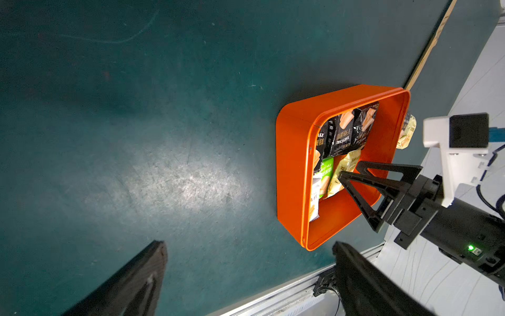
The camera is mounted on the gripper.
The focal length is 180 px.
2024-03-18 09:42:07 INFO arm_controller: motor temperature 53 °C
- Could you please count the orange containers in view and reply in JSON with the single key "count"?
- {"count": 1}
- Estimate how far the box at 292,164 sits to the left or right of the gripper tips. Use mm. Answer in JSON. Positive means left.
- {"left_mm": -47}
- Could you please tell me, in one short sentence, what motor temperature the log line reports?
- The log reports a motor temperature of 53 °C.
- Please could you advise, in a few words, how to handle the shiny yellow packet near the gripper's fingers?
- Grip gently to avoid crushing it.
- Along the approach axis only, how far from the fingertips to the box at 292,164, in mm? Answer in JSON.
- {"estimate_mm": 110}
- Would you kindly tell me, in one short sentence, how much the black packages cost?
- I can't tell the price of the black packages from the photo.
